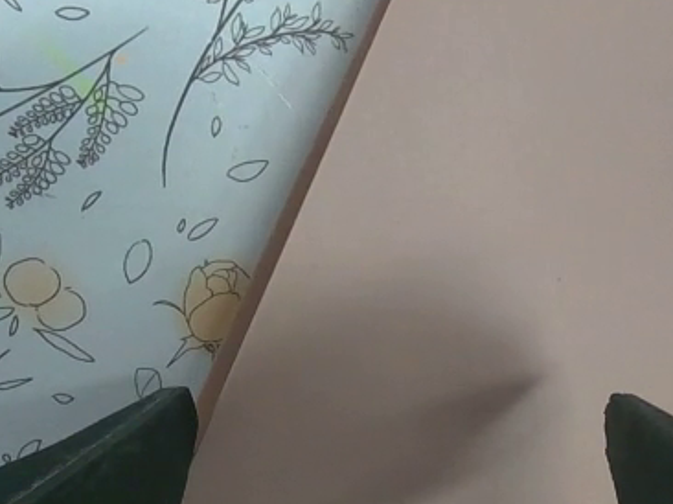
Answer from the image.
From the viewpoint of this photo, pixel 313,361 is 16.1 centimetres away.
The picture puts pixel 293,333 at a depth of 15.9 centimetres.
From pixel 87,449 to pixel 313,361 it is 6.3 centimetres.
